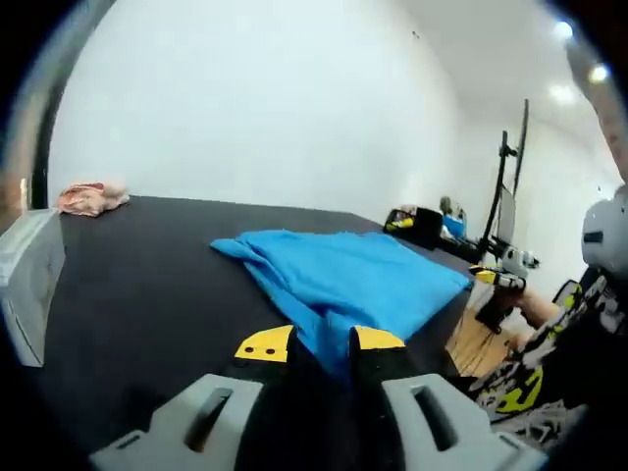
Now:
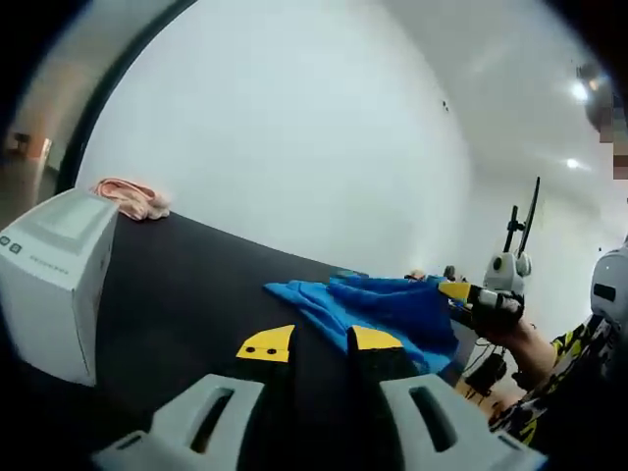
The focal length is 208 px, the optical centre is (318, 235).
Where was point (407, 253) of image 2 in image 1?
[395, 188]
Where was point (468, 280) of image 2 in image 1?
[466, 212]
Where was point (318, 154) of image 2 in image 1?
[274, 98]
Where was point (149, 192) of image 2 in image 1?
[100, 186]
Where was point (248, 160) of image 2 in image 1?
[200, 123]
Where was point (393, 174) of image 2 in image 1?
[365, 106]
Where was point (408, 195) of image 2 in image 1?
[386, 126]
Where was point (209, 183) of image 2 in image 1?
[165, 156]
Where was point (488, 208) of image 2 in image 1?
[477, 137]
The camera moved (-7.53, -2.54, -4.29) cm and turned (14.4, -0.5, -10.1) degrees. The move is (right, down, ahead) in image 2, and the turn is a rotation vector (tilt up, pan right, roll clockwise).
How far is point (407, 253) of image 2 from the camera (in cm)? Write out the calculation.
Same point in image 1: (395, 188)
Lens distortion: too large to triangulate
Estimated depth ≈ 134.3 cm
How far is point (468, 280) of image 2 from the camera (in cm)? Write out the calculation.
Same point in image 1: (466, 212)
Lens distortion: too large to triangulate
Estimated depth ≈ 201.8 cm
